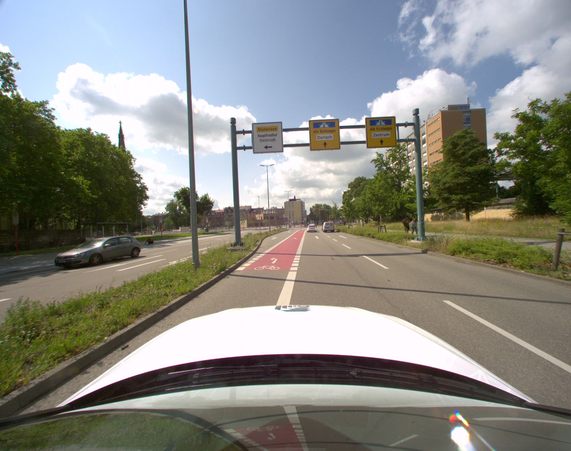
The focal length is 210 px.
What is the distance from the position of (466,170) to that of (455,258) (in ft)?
68.3

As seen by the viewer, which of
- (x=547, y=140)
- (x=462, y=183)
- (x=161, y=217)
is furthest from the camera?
(x=161, y=217)

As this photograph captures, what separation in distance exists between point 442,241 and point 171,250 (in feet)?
62.3

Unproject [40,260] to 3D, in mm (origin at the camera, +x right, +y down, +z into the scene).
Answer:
(-17554, 2499, 15045)

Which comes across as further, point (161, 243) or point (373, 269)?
point (161, 243)

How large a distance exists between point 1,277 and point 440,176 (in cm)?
3634

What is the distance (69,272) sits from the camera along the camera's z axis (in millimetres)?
9465

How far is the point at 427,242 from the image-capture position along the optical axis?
1040 centimetres

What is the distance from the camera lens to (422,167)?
12324mm

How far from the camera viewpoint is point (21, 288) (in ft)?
22.1

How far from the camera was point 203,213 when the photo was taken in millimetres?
52310

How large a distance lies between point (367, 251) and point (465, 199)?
1966 cm

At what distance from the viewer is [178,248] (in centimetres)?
1936

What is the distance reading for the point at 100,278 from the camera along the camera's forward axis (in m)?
7.59

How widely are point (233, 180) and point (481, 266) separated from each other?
1153 centimetres

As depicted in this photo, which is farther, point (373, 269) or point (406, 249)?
point (406, 249)

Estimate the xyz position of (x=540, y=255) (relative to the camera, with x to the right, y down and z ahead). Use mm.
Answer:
(7644, 931, 6501)

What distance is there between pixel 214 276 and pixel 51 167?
25790 mm

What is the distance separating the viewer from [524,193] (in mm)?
23949

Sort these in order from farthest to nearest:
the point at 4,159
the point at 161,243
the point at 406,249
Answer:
the point at 161,243
the point at 4,159
the point at 406,249

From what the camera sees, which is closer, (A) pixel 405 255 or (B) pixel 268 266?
(B) pixel 268 266

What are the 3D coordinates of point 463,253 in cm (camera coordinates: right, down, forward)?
(664, 111, 817)

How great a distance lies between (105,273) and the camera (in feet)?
28.3
